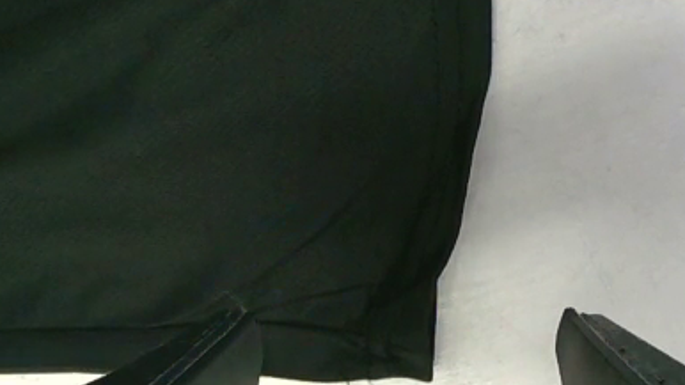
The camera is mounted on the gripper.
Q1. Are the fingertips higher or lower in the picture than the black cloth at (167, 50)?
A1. lower

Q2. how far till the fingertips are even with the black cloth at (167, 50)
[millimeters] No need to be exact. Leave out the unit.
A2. 65

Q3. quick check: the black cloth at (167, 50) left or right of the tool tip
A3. left

